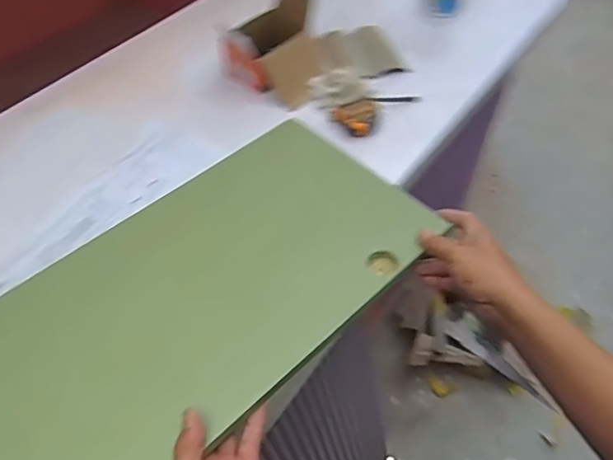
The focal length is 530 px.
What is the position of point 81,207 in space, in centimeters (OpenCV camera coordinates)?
(-32.2, -3.4, 76.5)

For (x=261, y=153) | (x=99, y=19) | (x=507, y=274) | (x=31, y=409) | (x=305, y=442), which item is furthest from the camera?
(x=99, y=19)

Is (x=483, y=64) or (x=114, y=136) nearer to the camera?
(x=114, y=136)

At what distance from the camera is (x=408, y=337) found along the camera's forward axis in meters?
1.48

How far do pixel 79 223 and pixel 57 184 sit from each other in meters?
0.09

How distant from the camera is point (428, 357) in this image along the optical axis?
138.0 cm

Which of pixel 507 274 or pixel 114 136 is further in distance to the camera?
pixel 114 136

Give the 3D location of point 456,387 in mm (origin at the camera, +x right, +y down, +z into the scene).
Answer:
(414, 434, 1478)

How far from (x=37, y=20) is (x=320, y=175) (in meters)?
2.23

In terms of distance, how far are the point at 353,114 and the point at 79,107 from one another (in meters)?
0.42

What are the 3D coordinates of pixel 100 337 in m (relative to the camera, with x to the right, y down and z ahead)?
(-0.289, 0.149, 0.759)

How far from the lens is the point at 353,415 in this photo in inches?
52.75

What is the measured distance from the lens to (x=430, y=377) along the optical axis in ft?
4.90

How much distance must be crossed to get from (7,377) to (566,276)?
5.244 ft

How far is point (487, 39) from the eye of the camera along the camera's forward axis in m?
0.97

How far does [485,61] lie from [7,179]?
828mm

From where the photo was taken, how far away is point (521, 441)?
140.2 cm

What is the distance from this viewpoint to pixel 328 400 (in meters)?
1.33

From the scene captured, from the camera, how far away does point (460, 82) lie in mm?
1001

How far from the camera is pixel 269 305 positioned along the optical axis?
0.83 meters

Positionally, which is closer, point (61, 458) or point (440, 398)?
point (61, 458)

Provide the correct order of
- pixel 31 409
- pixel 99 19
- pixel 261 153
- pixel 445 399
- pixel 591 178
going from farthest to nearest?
1. pixel 99 19
2. pixel 591 178
3. pixel 445 399
4. pixel 261 153
5. pixel 31 409

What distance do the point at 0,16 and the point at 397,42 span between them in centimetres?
201.0
